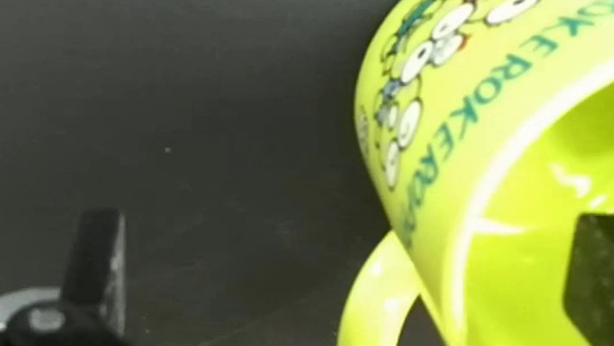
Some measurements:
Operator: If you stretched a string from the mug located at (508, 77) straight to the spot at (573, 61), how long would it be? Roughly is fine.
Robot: 1 centimeter
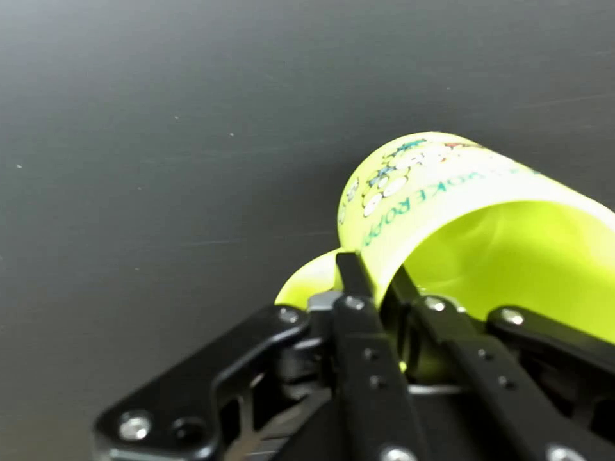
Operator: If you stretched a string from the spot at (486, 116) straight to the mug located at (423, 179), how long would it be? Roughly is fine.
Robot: 13 centimeters
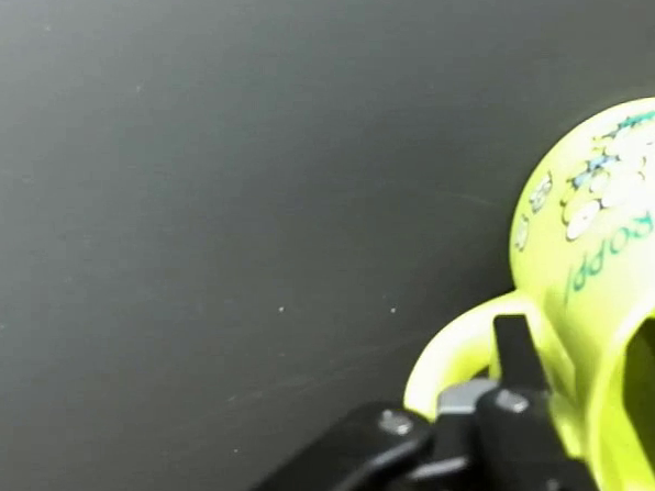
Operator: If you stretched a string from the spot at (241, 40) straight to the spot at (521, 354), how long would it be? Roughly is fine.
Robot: 12 centimeters
